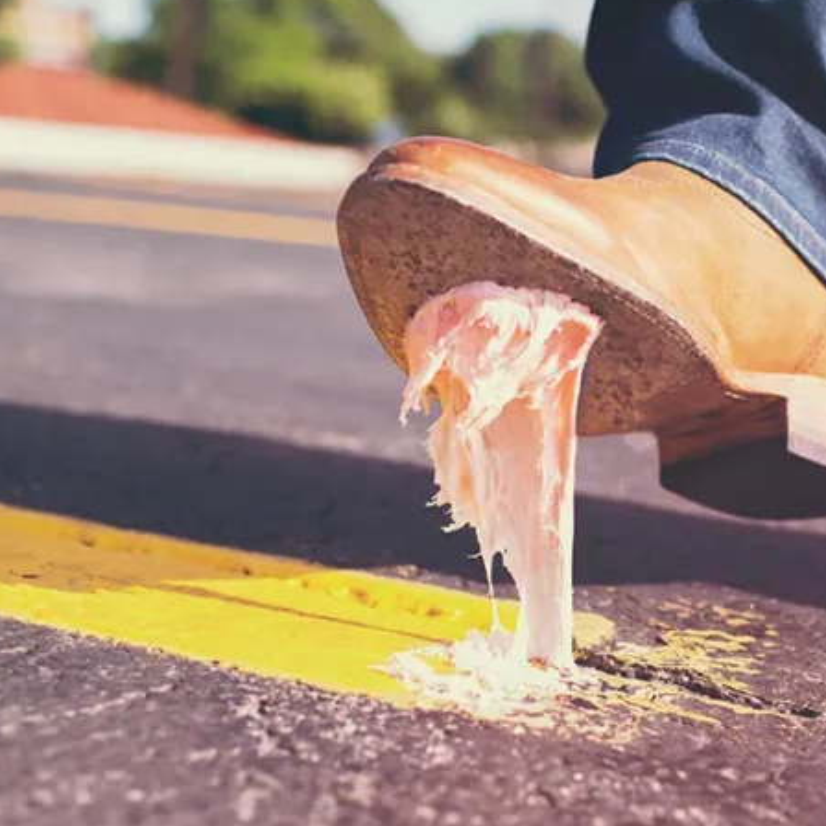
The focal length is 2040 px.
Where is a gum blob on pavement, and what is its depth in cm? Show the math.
Position in the image: (504, 474)
Opposite edges: (496, 284), (507, 705)
Apparent span = √((507 − 496)² + (705 − 284)²) = 421 px
Actual span ≈ 16.3 cm
Depth = focal length × actual span ÷ apparent span = 2040 × 16.3 ÷ 421 = 79.0 cm
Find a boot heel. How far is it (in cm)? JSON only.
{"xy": [780, 448], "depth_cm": 87.6}
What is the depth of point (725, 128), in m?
0.893
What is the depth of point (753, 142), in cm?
89.1
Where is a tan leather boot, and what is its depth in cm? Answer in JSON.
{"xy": [660, 312], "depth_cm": 78.5}
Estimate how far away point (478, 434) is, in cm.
78.9
